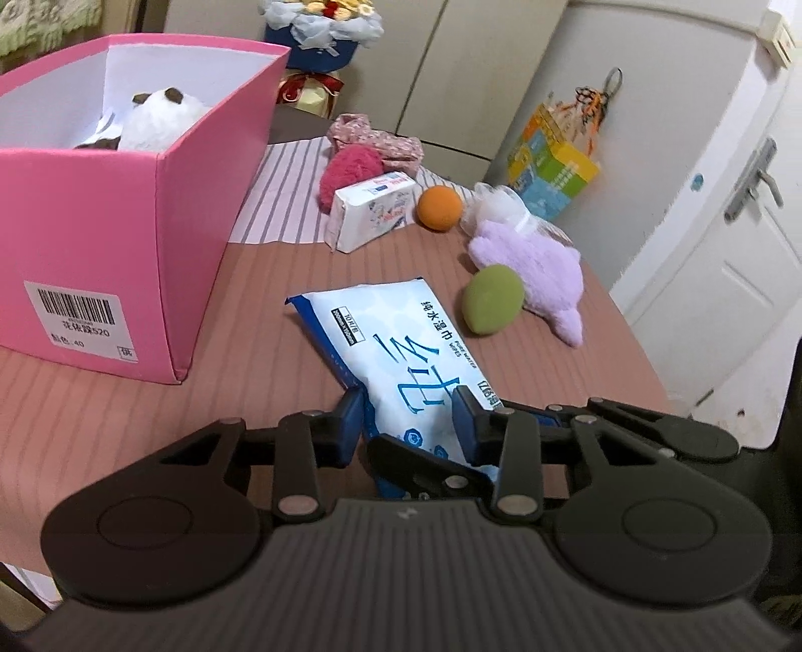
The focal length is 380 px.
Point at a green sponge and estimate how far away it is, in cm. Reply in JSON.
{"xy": [494, 293], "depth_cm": 23.8}
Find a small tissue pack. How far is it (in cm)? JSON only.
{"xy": [366, 209], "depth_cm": 24.6}
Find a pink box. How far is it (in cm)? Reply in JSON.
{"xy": [113, 243], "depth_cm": 8.7}
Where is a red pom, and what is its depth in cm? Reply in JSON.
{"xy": [355, 164], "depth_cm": 27.0}
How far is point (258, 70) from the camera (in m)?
0.275
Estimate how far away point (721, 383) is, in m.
1.062
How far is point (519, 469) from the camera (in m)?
0.072
